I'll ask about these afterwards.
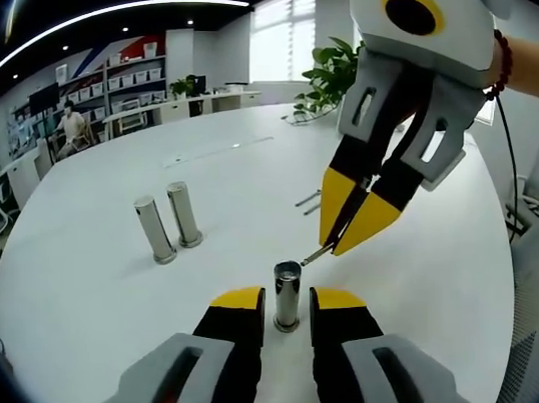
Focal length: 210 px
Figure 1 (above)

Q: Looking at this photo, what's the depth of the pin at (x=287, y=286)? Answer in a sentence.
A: The pin at (x=287, y=286) sits about 10.1 centimeters away.
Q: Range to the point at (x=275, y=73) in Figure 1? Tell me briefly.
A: Looks like 331.5 centimeters.
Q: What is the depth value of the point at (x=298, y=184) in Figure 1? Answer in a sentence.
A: That's 31.2 centimeters.
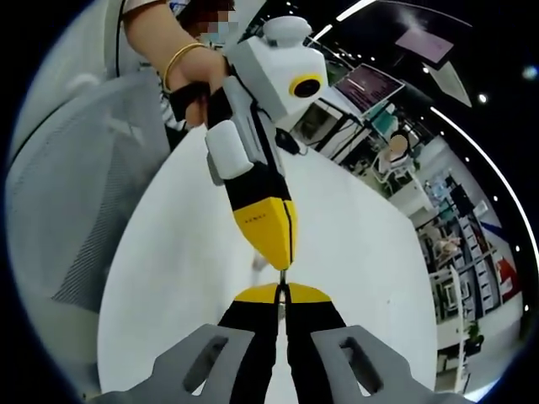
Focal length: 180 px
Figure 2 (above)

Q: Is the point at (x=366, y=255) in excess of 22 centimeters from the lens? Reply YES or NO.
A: YES
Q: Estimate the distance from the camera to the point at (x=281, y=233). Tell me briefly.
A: Depth: 10.1 centimeters.
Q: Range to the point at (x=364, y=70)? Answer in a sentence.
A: The point at (x=364, y=70) sits about 58.5 centimeters away.
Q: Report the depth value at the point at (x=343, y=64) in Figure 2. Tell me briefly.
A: Depth: 367.3 centimeters.
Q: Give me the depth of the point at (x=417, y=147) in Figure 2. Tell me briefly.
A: About 413.1 centimeters from the camera.
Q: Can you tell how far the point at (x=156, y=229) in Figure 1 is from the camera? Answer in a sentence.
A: Its depth is about 16.9 centimeters.
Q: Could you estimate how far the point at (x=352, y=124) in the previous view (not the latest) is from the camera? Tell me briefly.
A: Approximately 10.8 centimeters.
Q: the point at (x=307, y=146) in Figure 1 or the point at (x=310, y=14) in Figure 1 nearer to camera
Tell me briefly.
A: The point at (x=307, y=146) in Figure 1, it seems.
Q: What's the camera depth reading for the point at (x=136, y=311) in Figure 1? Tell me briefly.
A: Somewhere near 13.3 centimeters.
